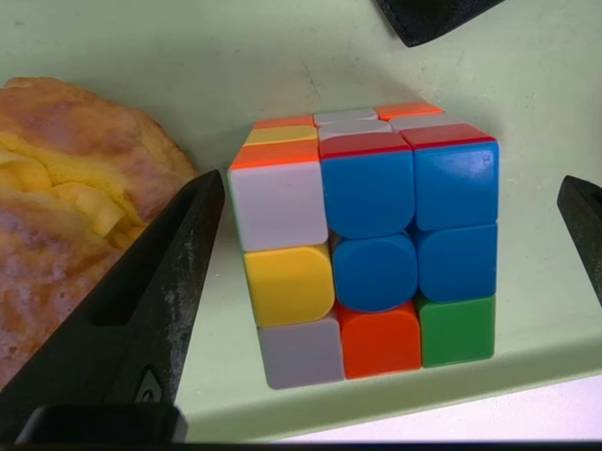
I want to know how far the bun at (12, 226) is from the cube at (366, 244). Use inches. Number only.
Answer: 2.8
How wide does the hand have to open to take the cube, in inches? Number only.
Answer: 0.7
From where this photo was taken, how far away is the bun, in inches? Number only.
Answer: 3.5
